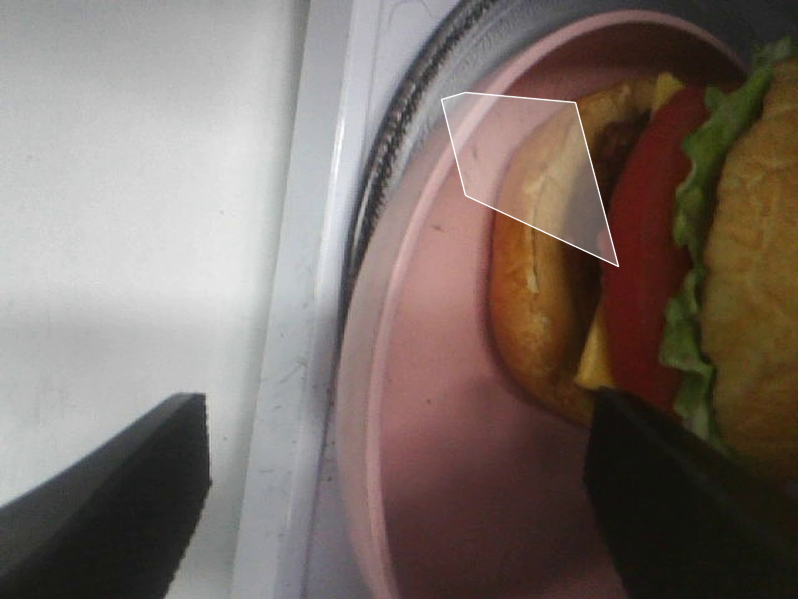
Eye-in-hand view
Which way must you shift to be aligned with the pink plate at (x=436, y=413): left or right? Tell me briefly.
Right for the pink plate at (x=436, y=413).

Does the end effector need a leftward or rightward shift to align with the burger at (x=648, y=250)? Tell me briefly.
My answer: right.

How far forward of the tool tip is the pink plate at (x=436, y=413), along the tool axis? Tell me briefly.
Around 4.5 cm to go.

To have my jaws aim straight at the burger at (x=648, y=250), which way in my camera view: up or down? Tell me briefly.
Shift up, then it points at the burger at (x=648, y=250).

